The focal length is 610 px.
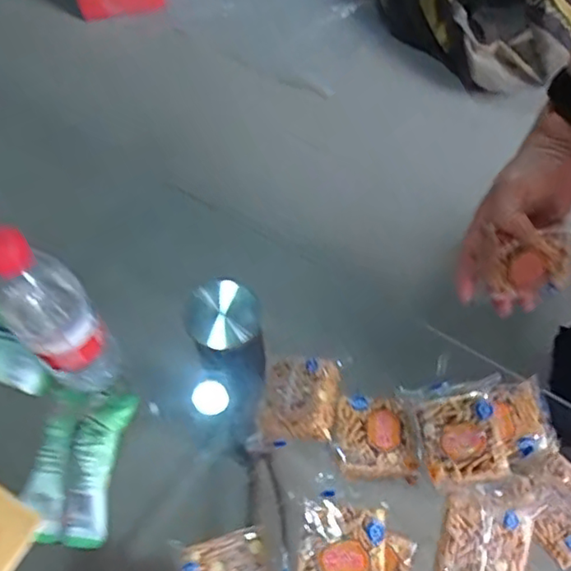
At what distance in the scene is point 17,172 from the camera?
4.761 ft

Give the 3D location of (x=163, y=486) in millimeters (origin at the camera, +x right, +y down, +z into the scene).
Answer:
(-202, 333, 1010)

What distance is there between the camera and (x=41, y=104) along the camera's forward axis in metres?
1.444

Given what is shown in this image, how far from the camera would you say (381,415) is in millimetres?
535

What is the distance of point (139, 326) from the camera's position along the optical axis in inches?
64.25

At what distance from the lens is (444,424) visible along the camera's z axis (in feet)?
1.667

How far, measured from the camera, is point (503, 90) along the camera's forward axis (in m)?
1.420

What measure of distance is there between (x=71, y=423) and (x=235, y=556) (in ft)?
0.600

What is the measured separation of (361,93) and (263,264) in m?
0.500

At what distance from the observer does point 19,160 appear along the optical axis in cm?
144.2

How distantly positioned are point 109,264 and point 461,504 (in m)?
1.243

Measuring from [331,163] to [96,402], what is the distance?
114.1 centimetres

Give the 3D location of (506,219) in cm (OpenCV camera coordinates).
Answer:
(17.9, -5.4, 49.4)

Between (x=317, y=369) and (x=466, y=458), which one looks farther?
(x=317, y=369)

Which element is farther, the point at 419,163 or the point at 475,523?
the point at 419,163

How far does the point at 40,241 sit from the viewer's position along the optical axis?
1.517m

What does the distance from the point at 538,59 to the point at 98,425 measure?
132.5cm

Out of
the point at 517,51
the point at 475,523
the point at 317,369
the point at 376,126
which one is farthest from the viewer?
the point at 376,126

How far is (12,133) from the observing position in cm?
141.4

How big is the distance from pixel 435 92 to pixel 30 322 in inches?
53.88

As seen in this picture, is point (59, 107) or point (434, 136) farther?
point (434, 136)

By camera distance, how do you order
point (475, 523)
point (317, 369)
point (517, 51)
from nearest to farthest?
point (475, 523)
point (317, 369)
point (517, 51)

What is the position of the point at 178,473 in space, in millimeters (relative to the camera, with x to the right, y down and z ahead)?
(-181, 316, 1028)
